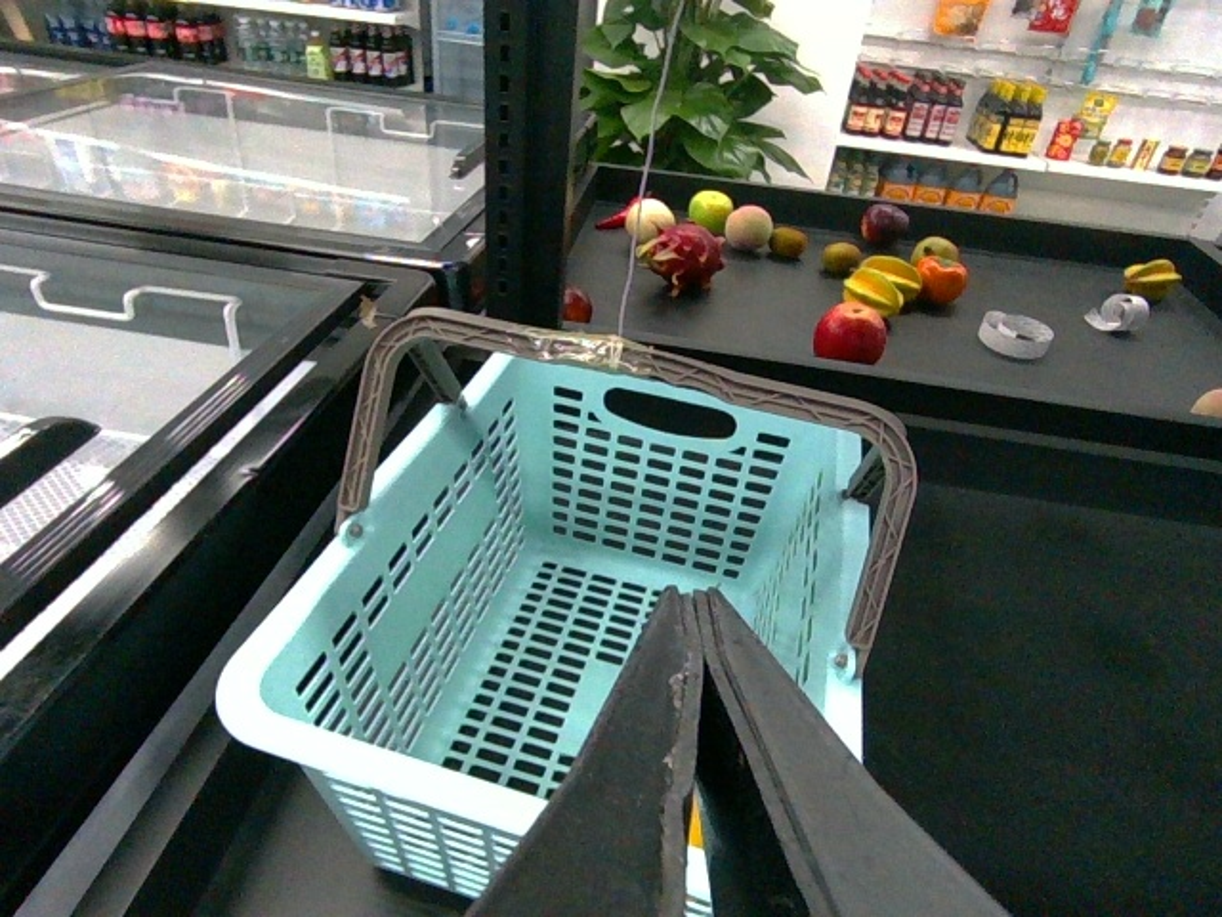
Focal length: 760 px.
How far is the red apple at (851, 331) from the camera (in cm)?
99.1
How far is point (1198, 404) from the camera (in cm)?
100.2
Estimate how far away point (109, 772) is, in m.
0.405
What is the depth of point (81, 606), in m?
0.407
